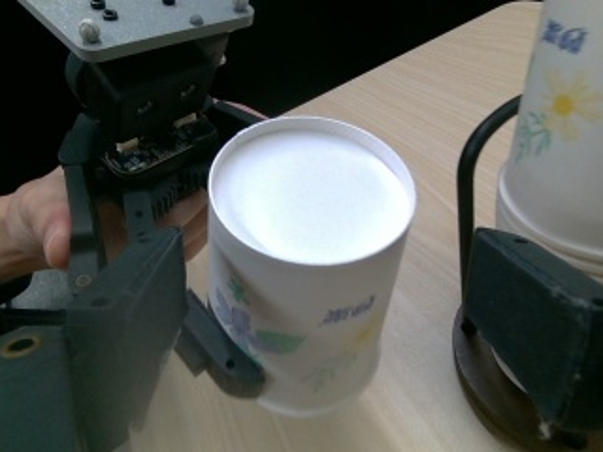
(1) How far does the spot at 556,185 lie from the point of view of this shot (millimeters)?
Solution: 124mm
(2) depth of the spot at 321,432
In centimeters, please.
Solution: 21.6cm
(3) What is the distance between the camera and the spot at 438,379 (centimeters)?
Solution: 22.0cm
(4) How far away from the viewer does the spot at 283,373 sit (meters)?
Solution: 0.124m
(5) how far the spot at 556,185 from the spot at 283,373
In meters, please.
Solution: 0.099m
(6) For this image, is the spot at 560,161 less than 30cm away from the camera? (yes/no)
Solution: yes
